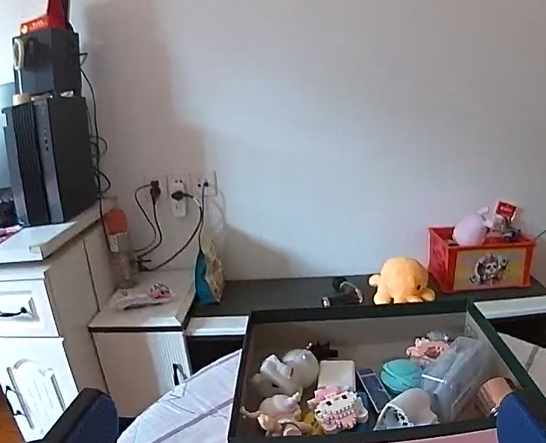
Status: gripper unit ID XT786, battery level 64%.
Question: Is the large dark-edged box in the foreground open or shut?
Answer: Open at the top

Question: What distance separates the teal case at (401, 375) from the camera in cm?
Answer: The teal case at (401, 375) sits about 43 cm away.

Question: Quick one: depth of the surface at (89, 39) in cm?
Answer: The depth is 143 cm.

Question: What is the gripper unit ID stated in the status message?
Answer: XT786

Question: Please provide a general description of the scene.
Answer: The photo shows a room with a plain pale wall, white cabinets on the left and a dark low surface along the wall. A box of assorted small items stands in the foreground, while an orange plush toy and a red container are behind it. Black electronic equipment stands on the cabinet at the left, and cables are plugged into wall outlets.

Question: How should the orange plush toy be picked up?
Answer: Grasp its soft, rounded body gently from both sides and lift it straight up.

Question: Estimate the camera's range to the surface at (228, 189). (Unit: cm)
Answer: Maybe 154 cm.

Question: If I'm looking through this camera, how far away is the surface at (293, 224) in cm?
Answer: The camera is 156 cm from the surface at (293, 224).

